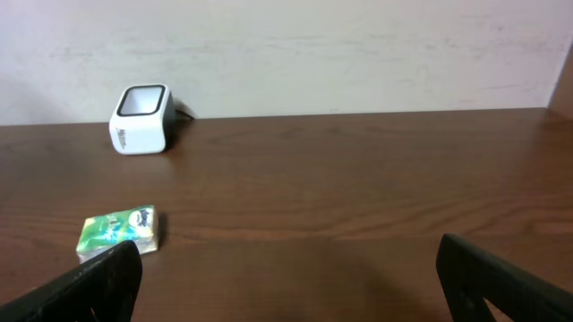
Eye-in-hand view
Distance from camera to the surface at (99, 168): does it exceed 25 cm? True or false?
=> true
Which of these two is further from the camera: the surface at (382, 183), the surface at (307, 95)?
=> the surface at (307, 95)
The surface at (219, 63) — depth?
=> 55.4 cm
